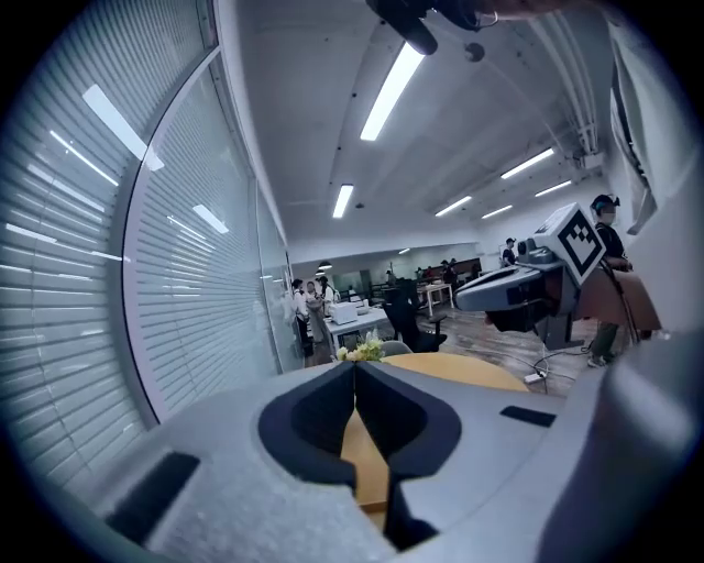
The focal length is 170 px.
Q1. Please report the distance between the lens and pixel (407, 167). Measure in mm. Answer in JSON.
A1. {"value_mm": 3384}

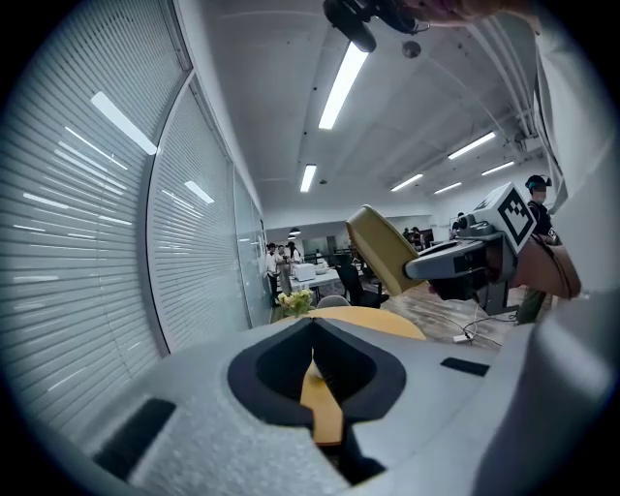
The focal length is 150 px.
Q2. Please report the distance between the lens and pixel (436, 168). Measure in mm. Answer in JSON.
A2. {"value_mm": 4120}

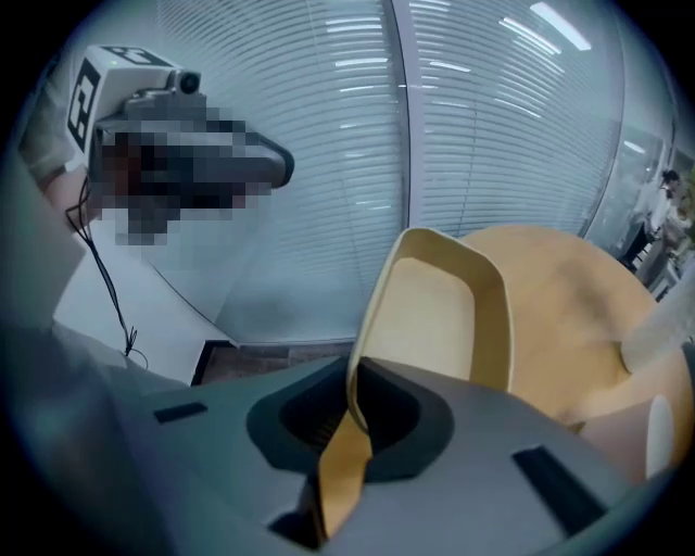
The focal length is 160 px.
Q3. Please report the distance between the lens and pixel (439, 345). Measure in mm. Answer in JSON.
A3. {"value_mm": 141}

